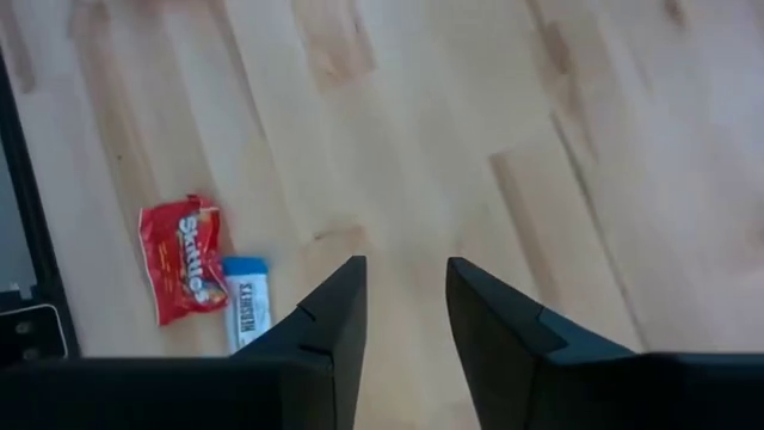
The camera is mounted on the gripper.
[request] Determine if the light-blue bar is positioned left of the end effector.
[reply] yep
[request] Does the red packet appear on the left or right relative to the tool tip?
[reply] left
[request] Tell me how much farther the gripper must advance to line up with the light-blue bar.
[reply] about 0.117 m
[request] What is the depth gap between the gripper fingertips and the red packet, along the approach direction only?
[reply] about 0.133 m
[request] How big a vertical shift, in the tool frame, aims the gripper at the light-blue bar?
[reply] down 0.087 m
